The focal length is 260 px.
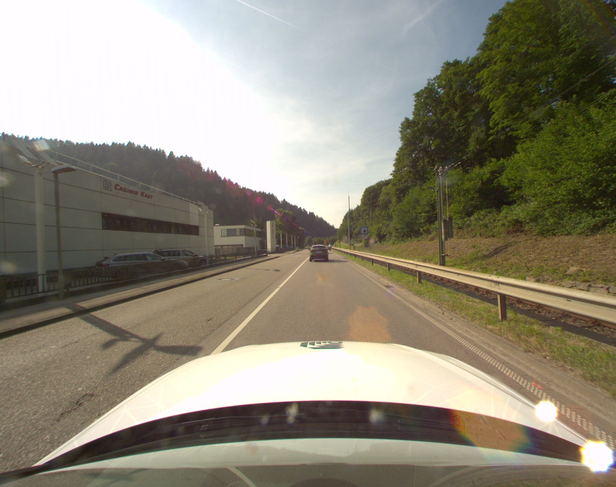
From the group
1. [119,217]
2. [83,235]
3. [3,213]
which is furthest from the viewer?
[119,217]

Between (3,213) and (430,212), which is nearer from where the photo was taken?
(3,213)

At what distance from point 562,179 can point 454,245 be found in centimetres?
1047

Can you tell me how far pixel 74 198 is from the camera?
17425 millimetres

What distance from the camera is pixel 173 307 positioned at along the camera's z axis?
21.6ft

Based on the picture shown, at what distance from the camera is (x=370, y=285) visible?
9.48 meters

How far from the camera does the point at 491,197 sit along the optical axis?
26.1 m

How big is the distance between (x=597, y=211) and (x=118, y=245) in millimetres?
30930

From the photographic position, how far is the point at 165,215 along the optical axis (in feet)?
88.6

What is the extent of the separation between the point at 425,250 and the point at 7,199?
32429mm

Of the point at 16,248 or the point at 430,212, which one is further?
the point at 430,212

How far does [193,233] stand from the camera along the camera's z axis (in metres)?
33.2

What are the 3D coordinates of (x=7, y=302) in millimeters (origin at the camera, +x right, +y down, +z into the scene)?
(-7456, 1444, 6782)

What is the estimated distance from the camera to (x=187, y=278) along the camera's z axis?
39.0ft

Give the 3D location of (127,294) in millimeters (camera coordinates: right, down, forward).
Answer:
(-5570, 1547, 8298)

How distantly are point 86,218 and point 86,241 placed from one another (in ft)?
4.88

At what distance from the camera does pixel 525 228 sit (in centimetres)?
1809

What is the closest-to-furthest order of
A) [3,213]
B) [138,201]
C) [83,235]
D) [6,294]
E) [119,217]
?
[6,294] → [3,213] → [83,235] → [119,217] → [138,201]

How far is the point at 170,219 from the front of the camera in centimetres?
2764

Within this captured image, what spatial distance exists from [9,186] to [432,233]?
3741 centimetres

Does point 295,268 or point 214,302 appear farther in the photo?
point 295,268

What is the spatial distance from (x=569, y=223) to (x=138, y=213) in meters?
31.2

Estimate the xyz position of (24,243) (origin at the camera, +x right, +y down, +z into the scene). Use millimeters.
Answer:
(-14851, 17, 14300)
